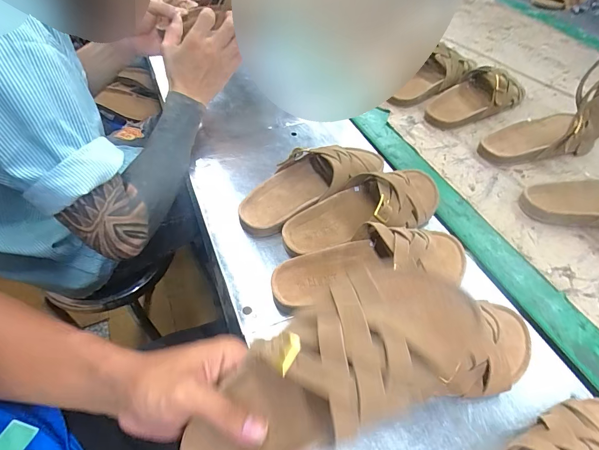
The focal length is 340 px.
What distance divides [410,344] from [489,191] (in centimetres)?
39.7

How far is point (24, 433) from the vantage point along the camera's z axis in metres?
0.303

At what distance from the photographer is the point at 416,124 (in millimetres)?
620

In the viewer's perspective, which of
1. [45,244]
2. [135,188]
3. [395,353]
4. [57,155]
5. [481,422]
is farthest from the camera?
[45,244]

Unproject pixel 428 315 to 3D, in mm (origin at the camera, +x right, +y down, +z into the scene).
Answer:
(87, 61, 228)

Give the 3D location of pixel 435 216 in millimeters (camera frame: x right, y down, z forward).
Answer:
(194, -12, 482)

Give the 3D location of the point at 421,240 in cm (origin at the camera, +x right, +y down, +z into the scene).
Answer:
(13.9, 1.8, 38.4)

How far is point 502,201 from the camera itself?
508 millimetres

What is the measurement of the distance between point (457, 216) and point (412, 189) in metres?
0.086

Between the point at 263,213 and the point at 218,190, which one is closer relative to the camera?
the point at 263,213

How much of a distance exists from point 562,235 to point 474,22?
697 millimetres

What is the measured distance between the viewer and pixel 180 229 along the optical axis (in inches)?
26.11

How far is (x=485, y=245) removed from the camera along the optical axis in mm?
454

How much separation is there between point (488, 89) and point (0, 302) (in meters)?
0.841

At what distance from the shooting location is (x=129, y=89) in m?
1.136

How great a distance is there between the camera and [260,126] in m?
0.607

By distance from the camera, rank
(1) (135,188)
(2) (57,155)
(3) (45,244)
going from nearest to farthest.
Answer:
(2) (57,155) < (1) (135,188) < (3) (45,244)

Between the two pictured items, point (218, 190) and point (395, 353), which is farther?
point (218, 190)

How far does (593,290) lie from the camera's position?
0.417m

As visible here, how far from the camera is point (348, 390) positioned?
202 millimetres

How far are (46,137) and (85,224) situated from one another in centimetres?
10.6

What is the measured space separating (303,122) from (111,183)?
13.03 inches
